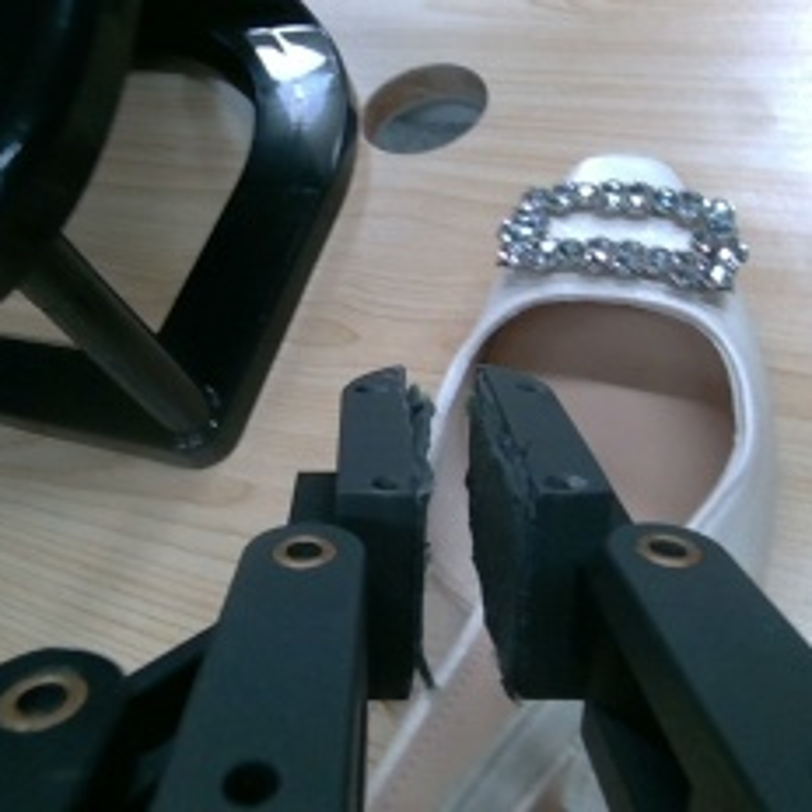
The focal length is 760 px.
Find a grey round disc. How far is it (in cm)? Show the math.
Position in the image: (428, 106)
Endpoints: (365, 108), (484, 108)
Span in pixels = 484 - 365 = 119 px
True span ~ 4.8 cm
Distance = focal length * true span / span in pixels = 760 * 4.8 / 119 = 30.7 cm
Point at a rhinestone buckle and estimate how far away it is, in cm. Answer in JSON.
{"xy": [621, 239], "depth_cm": 18.3}
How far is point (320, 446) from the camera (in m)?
0.227
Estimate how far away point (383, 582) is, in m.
0.081
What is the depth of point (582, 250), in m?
0.182
